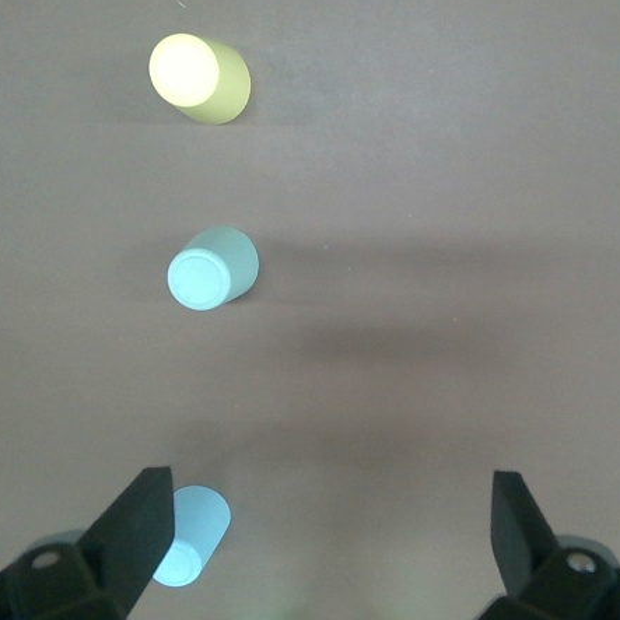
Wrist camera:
Prompt: If the goal is to get the yellow cup at column 199, row 79 nearer the photo's vertical midline, should I tap its left or right side?
Response: Left

Prompt: Of the gripper's right or left sides in the wrist camera view, which one has the light blue cup at column 191, row 536?
Response: Left

Prompt: Left or right: which direction should I push the pale green cup at column 210, row 269 to close its gap with the photo's centre line?
Response: Right

Prompt: Would a gripper starting at the left edge of the image have less or more risk of hitting the yellow cup at column 199, row 79 than one at the right edge?
Response: More

